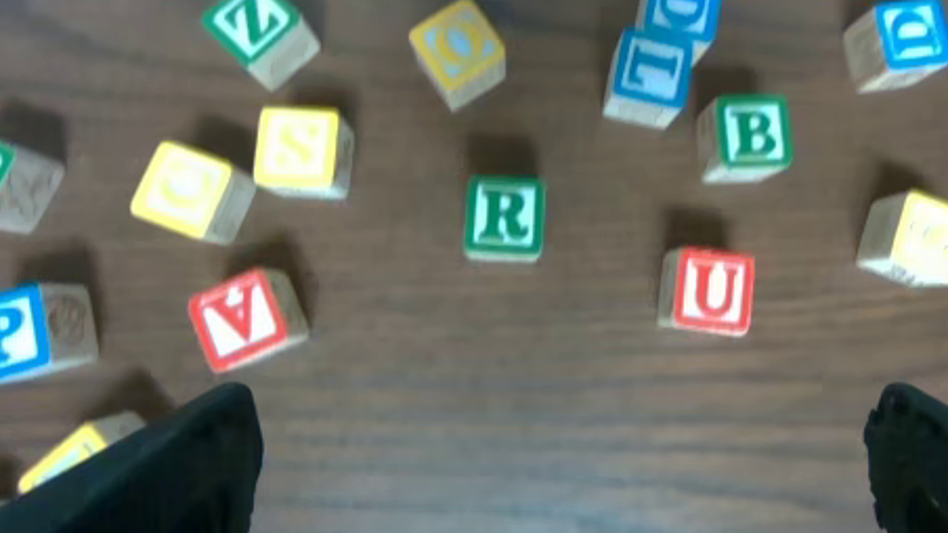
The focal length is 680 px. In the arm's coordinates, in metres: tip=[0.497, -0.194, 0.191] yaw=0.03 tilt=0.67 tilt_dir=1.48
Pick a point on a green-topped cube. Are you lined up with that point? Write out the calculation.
Green-topped cube: at (504, 204)
Spot straight below the gripper: (511, 360)
Offset right in the picture ≈ -0.005 m
Offset up in the picture ≈ 0.060 m
Picture right, in the arm's axes = (cos(yaw), sin(yaw)) = (cos(0.03), sin(0.03)) = (1.000, 0.030)
Picture up, in the arm's axes = (-sin(yaw), cos(yaw)) = (-0.030, 1.000)
Move = offset right * picture right + offset up * picture up = -0.005 * (1.000, 0.030) + 0.060 * (-0.030, 1.000) = (-0.007, 0.060) m
New position = tip + move = (0.497, -0.194) + (-0.007, 0.060) = (0.490, -0.134) m
Length of the move = sqrt((-0.007)^2 + 0.060^2) = 0.060 m
Lined up (within 0.02 m)? 0.060 >= 0.02, so no
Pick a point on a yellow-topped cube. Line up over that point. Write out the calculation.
Yellow-topped cube: at (454, 38)
Spot straight below the gripper: (511, 360)
Offset right in the picture ≈ -0.027 m
Offset up in the picture ≈ 0.126 m
Picture right, in the arm's axes = (cos(yaw), sin(yaw)) = (cos(0.03), sin(0.03)) = (1.000, 0.030)
Picture up, in the arm's axes = (-sin(yaw), cos(yaw)) = (-0.030, 1.000)
Move = offset right * picture right + offset up * picture up = -0.027 * (1.000, 0.030) + 0.126 * (-0.030, 1.000) = (-0.031, 0.125) m
New position = tip + move = (0.497, -0.194) + (-0.031, 0.125) = (0.466, -0.069) m
Length of the move = sqrt((-0.031)^2 + 0.125^2) = 0.129 m
Lined up before the move (within 0.02 m)? 0.129 >= 0.02, so no
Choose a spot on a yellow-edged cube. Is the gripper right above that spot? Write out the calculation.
Yellow-edged cube: at (191, 196)
Spot straight below the gripper: (511, 360)
Offset right in the picture ≈ -0.123 m
Offset up in the picture ≈ 0.060 m
Picture right, in the arm's axes = (cos(yaw), sin(yaw)) = (cos(0.03), sin(0.03)) = (1.000, 0.030)
Picture up, in the arm's axes = (-sin(yaw), cos(yaw)) = (-0.030, 1.000)
Move = offset right * picture right + offset up * picture up = -0.123 * (1.000, 0.030) + 0.060 * (-0.030, 1.000) = (-0.125, 0.056) m
New position = tip + move = (0.497, -0.194) + (-0.125, 0.056) = (0.372, -0.138) m
Length of the move = sqrt((-0.125)^2 + 0.056^2) = 0.137 m
Lined up (within 0.02 m)? 0.137 >= 0.02, so no
